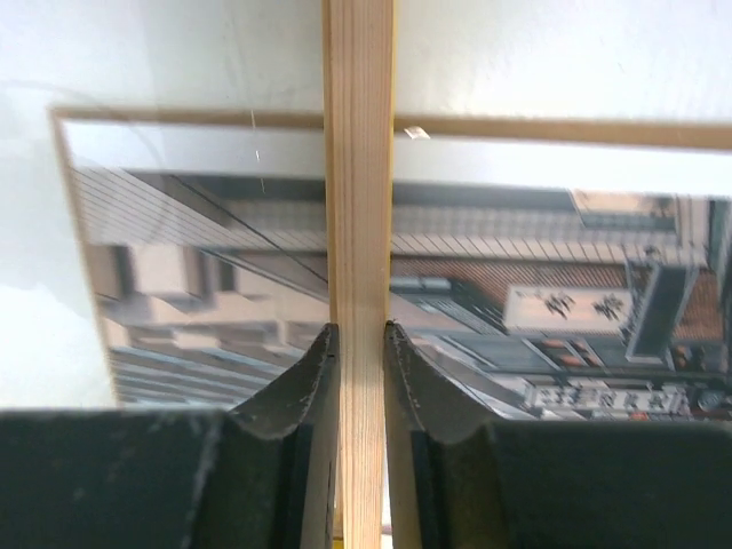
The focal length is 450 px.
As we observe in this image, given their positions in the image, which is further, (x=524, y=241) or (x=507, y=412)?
(x=507, y=412)

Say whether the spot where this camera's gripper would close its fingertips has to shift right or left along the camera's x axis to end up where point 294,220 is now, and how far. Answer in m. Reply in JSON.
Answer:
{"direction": "left", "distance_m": 0.025}

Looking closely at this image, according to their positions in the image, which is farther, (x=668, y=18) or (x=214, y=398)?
(x=214, y=398)

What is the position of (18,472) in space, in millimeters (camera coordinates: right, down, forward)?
(-24, 13, 31)

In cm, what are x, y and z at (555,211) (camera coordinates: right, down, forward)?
(6.9, -2.6, 16.3)

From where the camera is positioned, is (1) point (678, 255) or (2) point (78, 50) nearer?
(2) point (78, 50)

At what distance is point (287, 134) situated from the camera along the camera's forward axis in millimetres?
153

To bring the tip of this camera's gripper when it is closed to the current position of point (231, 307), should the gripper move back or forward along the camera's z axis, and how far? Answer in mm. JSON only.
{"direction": "forward", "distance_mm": 30}

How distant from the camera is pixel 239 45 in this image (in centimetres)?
14.6

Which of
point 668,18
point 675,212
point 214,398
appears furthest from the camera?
point 214,398

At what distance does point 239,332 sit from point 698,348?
19.1cm

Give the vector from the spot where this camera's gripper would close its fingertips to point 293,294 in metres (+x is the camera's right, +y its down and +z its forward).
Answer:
(-0.028, -0.012, 0.028)

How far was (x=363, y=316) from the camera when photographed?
0.140 metres

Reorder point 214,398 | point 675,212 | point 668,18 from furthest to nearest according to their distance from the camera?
point 214,398, point 675,212, point 668,18

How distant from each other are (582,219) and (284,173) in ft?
0.361

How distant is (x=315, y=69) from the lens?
0.148m

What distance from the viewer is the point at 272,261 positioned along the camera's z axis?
171 millimetres

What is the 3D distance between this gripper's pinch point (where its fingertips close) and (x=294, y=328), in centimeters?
4.4

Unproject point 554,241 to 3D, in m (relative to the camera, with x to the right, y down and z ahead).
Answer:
(0.070, -0.015, 0.167)

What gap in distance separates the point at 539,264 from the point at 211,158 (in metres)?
0.127

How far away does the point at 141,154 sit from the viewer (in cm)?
15.6

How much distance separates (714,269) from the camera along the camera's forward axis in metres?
0.171

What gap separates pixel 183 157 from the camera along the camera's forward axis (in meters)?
0.156

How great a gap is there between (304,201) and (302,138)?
0.072 ft

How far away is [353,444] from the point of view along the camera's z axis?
0.156 meters

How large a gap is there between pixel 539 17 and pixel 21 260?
0.211 meters

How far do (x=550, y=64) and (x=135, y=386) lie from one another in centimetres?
20.8
